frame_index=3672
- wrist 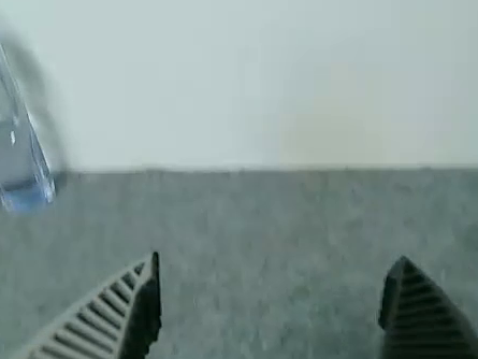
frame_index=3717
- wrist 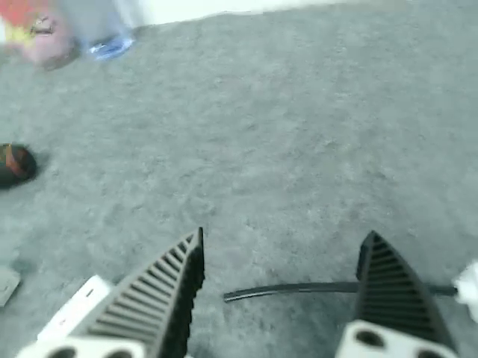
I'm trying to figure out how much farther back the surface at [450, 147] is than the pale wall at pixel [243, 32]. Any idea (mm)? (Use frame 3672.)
107
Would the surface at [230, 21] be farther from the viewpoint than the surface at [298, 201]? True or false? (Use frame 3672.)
False.
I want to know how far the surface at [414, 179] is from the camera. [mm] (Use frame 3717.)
244
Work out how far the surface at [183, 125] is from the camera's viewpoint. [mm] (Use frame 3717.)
317
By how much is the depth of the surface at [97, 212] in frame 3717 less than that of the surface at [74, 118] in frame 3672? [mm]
259
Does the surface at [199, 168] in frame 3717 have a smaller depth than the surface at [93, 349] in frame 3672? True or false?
False.
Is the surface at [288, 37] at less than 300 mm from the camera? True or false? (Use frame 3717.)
False.
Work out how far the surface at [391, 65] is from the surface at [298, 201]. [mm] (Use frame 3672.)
171
